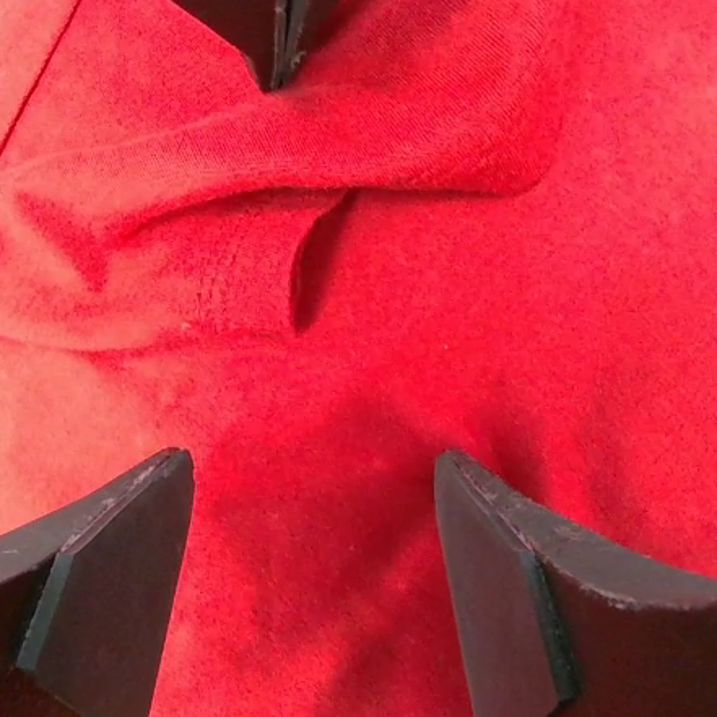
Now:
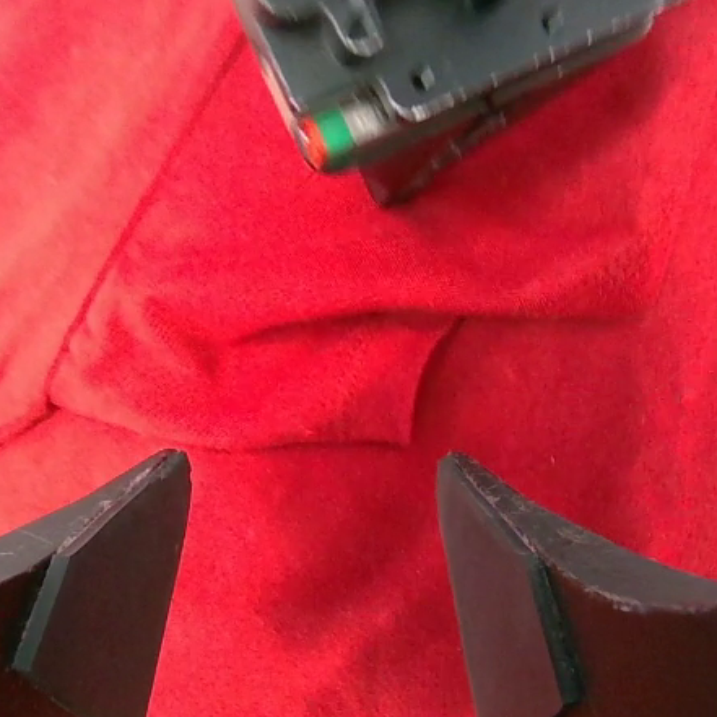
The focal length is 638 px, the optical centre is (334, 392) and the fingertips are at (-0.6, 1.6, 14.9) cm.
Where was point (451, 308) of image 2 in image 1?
[325, 180]
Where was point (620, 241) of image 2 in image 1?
[497, 94]
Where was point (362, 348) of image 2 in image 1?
[240, 234]
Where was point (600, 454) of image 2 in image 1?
[493, 352]
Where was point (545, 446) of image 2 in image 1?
[435, 340]
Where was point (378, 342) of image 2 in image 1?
[255, 226]
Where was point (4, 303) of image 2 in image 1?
out of view
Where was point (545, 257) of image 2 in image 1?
[423, 121]
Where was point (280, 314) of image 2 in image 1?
[160, 207]
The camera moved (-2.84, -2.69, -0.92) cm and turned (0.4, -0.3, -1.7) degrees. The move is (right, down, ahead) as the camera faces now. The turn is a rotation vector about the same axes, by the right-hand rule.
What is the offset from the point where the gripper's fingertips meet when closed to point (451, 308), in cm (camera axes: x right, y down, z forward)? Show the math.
Match in image 1: (325, 180)
Lens distortion: small
Corrected for the turn = (325, 180) rotated by (-0.4, 0.3, 1.7) degrees = (335, 185)
Disparity in y = 185 − 308 = -123 px
Pixels from centre = 185 − 392 = -207 px
Depth = (focal length × move down − pixels from centre × move ahead) ÷ disparity = (638 × (-2.69) − (-207) × (-0.92)) ÷ (-123) = (-1716.22 − 190.44) ÷ (-123) = -1906.66 ÷ (-123) = 15.5 cm
Right of the camera = (x − centre x) × depth ÷ focal length = (451 − 334) × 15.5 ÷ 638 = 2.8 cm
Down from the camera = (y − centre y) × depth ÷ focal length = (308 − 392) × 15.5 ÷ 638 = -2.0 cm
Offset = (right, down, depth) − fingertips = (2.8, -2.0, 15.5) − (-0.6, 1.6, 14.9) = (3.4, -3.6, 0.6) cm
Between the fingers? no
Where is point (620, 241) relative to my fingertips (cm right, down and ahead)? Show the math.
Match in image 1: (497, 94)
Lens distortion: small
Corrected for the turn = (497, 94) rotated by (-0.4, 0.3, 1.7) degrees = (509, 104)
Disparity in y = 104 − 241 = -137 px
Pixels from centre = 104 − 392 = -288 px
Depth = (focal length × move down − pixels from centre × move ahead) ÷ disparity = (638 × (-2.69) − (-288) × (-0.92)) ÷ (-137) = (-1716.22 − 264.96) ÷ (-137) = -1981.18 ÷ (-137) = 14.5 cm
Right of the camera = (x − centre x) × depth ÷ focal length = (620 − 334) × 14.5 ÷ 638 = 6.5 cm
Down from the camera = (y − centre y) × depth ÷ focal length = (241 − 392) × 14.5 ÷ 638 = -3.4 cm
Offset = (right, down, depth) − fingertips = (6.5, -3.4, 14.5) − (-0.6, 1.6, 14.9) = (7.1, -5.0, -0.4) cm
Between the fingers? no
